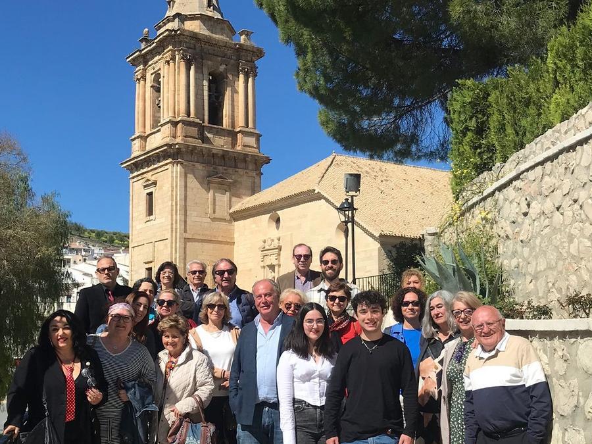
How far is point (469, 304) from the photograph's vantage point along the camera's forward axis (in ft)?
17.2

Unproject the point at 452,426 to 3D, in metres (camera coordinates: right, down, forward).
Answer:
(1.05, 1.38, 5.08)

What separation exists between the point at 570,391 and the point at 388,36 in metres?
9.58

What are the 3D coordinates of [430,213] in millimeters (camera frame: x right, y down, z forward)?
(5098, -324, 28583)

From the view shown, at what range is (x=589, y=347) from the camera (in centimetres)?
578

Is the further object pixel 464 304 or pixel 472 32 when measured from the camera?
pixel 472 32

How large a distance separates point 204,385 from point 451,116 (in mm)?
7233

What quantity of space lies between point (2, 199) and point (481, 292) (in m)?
16.6

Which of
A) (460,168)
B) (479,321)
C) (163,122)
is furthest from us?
(163,122)

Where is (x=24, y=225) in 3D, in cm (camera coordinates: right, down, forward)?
(-775, 11, 2156)

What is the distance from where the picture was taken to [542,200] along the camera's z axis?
818 cm

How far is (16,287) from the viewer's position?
2154 cm

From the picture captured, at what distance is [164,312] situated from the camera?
6510 millimetres

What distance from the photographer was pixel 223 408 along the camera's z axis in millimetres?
6238

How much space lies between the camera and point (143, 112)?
39887 millimetres

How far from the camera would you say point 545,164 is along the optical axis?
819cm

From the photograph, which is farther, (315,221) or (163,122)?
(163,122)

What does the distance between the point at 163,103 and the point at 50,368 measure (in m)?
34.0

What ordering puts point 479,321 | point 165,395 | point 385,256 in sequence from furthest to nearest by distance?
point 385,256 > point 165,395 > point 479,321

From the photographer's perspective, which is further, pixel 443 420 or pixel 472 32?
pixel 472 32

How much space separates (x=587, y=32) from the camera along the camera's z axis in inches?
350

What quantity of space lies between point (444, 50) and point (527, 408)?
10786mm

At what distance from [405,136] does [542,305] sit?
921 centimetres
